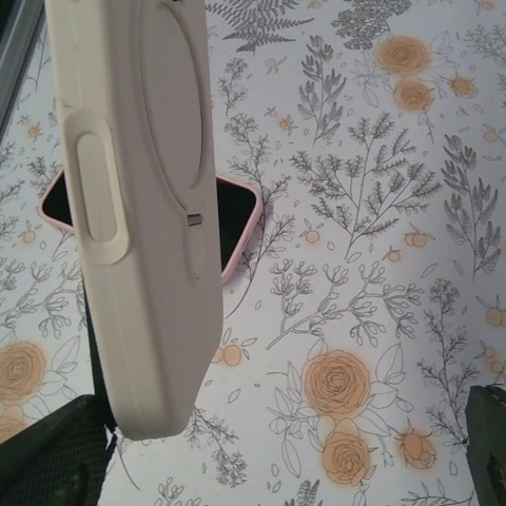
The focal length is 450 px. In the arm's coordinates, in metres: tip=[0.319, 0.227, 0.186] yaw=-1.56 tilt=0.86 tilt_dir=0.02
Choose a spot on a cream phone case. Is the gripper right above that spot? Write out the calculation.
Cream phone case: pixel (130, 57)
Spot straight below the gripper: (300, 443)
Error right in the image ≈ -0.027 m
Error up in the image ≈ 0.059 m
Image right, in the arm's axes = (cos(yaw), sin(yaw)) = (cos(-1.56), sin(-1.56)) = (0.011, -1.000)
Image up, in the arm's axes = (-sin(yaw), cos(yaw)) = (1.000, 0.011)
Move = error right × image right + error up × image up = -0.027 × (0.011, -1.000) + 0.059 × (1.000, 0.011) = (0.059, 0.028) m
Target = tip + move = (0.319, 0.227) + (0.059, 0.028) = (0.378, 0.255) m
Length of the move = √(0.059² + 0.028²) = 0.065 m
Lined up (within 0.02 m)? 0.065 ≥ 0.02, so no
